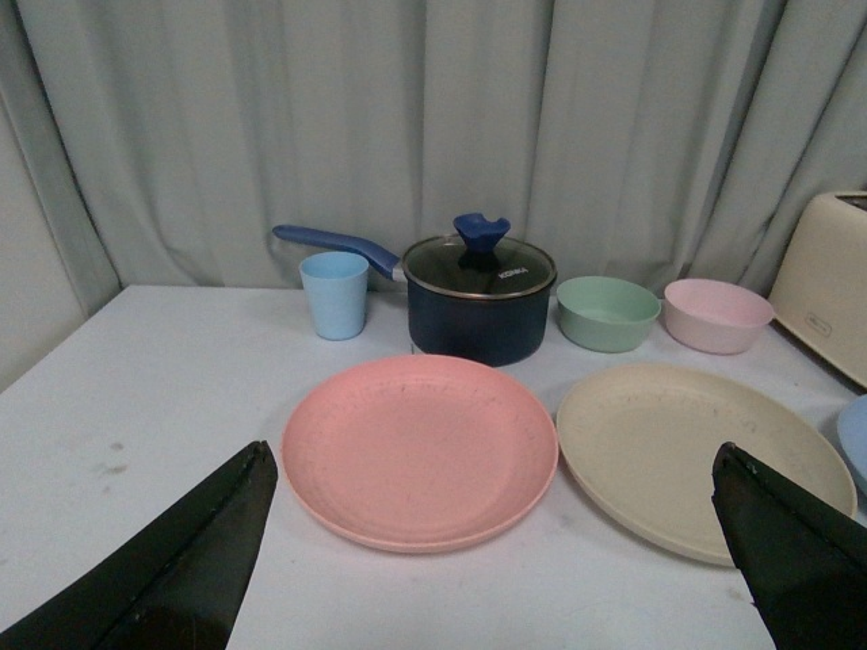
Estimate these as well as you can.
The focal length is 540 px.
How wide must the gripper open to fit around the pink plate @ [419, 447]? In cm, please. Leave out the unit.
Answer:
21.9
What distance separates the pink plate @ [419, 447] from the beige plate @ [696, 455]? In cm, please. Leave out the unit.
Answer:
23.9
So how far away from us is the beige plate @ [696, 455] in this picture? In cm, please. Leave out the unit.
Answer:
46.2
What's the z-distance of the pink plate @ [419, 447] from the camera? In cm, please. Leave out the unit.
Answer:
46.7
